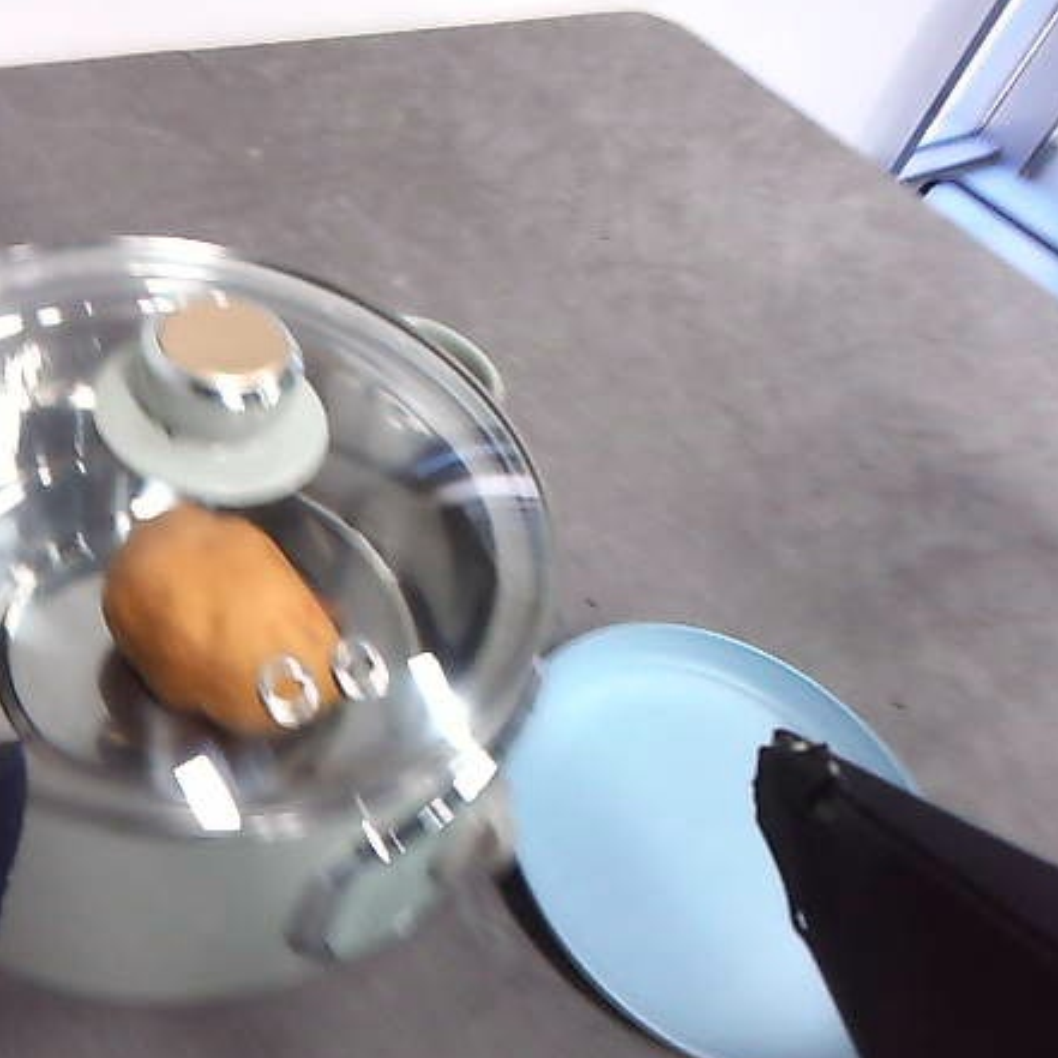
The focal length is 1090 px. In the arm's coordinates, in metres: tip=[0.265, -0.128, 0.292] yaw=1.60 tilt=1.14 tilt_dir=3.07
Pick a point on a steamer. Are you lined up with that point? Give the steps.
Steamer: at (92, 898)
Spot straight below the gripper: below the picture
Gap right in the picture: about -0.047 m
Gap up in the picture: about 0.071 m
Picture right, in the arm's axes = (cos(yaw), sin(yaw)) = (cos(1.60), sin(1.60)) = (-0.029, 1.000)
Picture up, in the arm's axes = (-sin(yaw), cos(yaw)) = (-1.000, -0.029)
Move = gap right * picture right + gap up * picture up = -0.047 * (-0.029, 1.000) + 0.071 * (-1.000, -0.029) = (-0.070, -0.049) m
Target = tip + move = (0.265, -0.128) + (-0.070, -0.049) = (0.195, -0.177) m
Distance to move = sqrt((-0.070)^2 + (-0.049)^2) = 0.085 m
Lined up (within 0.02 m)? 0.085 >= 0.02, so no
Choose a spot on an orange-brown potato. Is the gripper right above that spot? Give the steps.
Orange-brown potato: at (212, 617)
Spot straight below the gripper: below the picture
Gap right in the picture: about -0.025 m
Gap up in the picture: about 0.165 m
Picture right, in the arm's axes = (cos(yaw), sin(yaw)) = (cos(1.60), sin(1.60)) = (-0.029, 1.000)
Picture up, in the arm's axes = (-sin(yaw), cos(yaw)) = (-1.000, -0.029)
Move = gap right * picture right + gap up * picture up = -0.025 * (-0.029, 1.000) + 0.165 * (-1.000, -0.029) = (-0.164, -0.030) m
Target = tip + move = (0.265, -0.128) + (-0.164, -0.030) = (0.101, -0.158) m
Distance to move = sqrt((-0.164)^2 + (-0.030)^2) = 0.167 m
Lined up (within 0.02 m)? 0.167 >= 0.02, so no
